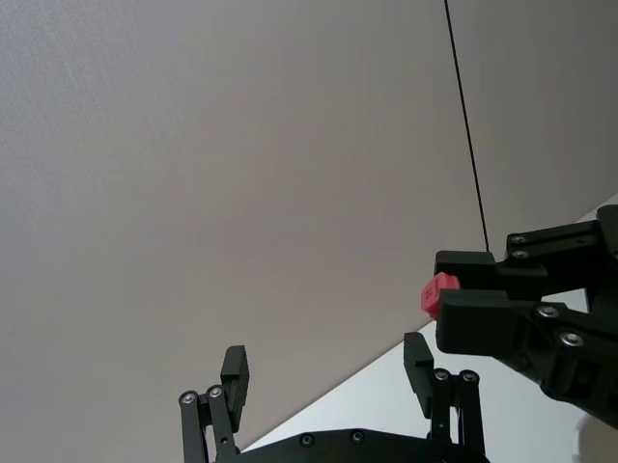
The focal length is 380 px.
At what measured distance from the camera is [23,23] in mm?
238

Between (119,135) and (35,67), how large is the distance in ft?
0.204

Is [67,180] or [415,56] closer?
[67,180]

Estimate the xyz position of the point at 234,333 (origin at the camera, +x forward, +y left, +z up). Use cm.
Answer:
(33.4, 6.7, -9.5)

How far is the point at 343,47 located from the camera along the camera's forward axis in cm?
34.9

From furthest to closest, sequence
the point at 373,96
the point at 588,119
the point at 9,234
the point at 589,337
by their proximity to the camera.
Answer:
the point at 588,119 > the point at 373,96 > the point at 9,234 > the point at 589,337

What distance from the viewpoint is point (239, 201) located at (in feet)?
1.054

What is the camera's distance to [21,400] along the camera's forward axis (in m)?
0.263

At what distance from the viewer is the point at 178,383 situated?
1.032 ft

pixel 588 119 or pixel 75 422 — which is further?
pixel 588 119

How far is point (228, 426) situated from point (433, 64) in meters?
0.396

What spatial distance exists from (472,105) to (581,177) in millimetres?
265

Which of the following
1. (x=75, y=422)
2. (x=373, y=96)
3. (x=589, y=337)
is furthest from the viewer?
(x=373, y=96)

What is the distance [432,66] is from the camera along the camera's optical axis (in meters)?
0.403

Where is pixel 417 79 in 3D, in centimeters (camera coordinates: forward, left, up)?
(39.6, -11.2, 15.3)

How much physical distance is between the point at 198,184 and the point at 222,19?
0.427 ft

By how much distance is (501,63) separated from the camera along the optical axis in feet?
1.487

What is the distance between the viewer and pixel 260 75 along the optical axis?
31.5 cm

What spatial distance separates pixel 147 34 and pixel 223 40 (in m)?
0.056

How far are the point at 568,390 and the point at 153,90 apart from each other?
294 millimetres

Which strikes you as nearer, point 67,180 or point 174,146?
point 67,180

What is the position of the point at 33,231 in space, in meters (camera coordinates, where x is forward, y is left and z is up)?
(0.254, 0.187, -0.004)

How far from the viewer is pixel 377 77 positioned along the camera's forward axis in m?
0.372
